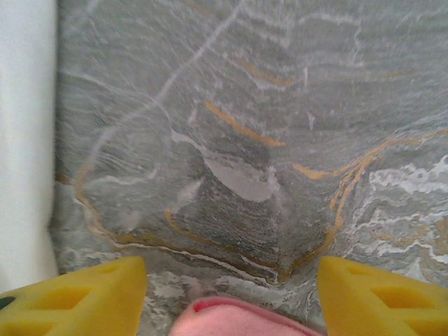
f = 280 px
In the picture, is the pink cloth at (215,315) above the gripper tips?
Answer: No.
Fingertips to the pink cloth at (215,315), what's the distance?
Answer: 1.8 cm in a straight line.
